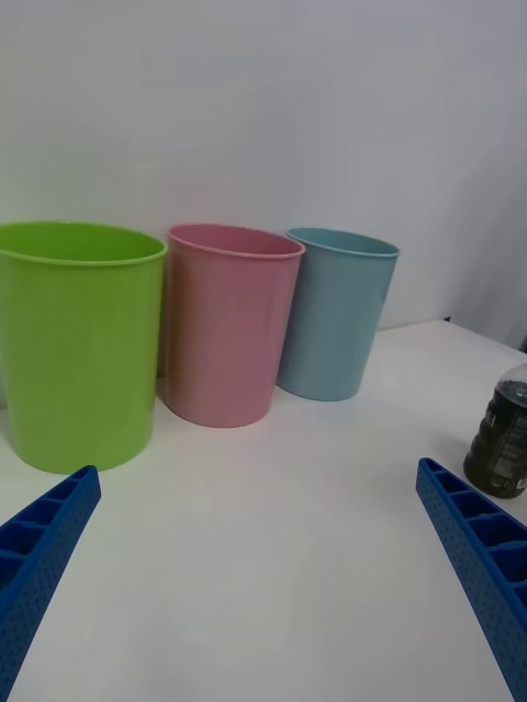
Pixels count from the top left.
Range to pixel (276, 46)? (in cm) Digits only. 53.4
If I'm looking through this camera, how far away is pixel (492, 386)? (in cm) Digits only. 74.9
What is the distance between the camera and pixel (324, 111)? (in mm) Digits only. 620
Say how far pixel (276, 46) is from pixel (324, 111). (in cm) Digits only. 11.7
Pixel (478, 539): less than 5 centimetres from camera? No.
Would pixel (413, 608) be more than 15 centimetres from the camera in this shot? Yes.
